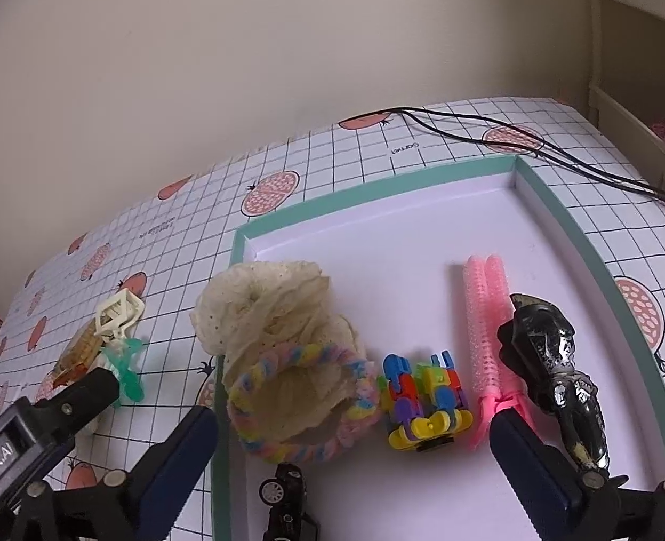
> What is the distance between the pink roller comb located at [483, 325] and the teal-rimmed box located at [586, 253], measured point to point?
About 8.6 centimetres
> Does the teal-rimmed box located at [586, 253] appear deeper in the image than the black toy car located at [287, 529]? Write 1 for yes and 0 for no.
1
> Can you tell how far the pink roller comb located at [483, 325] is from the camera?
About 14.8 centimetres
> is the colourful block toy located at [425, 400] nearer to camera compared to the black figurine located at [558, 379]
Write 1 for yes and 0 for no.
0
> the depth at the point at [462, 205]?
About 23.5 centimetres
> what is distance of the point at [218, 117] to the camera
About 42.0 centimetres
